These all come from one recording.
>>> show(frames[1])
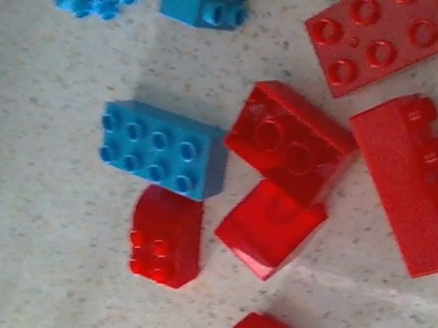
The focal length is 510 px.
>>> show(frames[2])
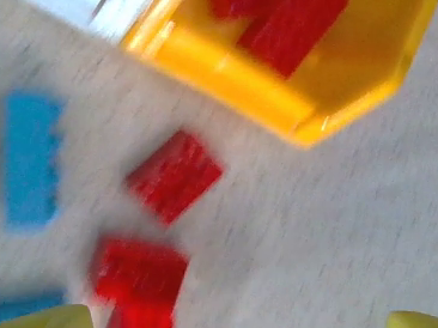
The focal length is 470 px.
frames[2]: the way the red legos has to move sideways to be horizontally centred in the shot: right.
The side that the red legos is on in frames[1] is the right.
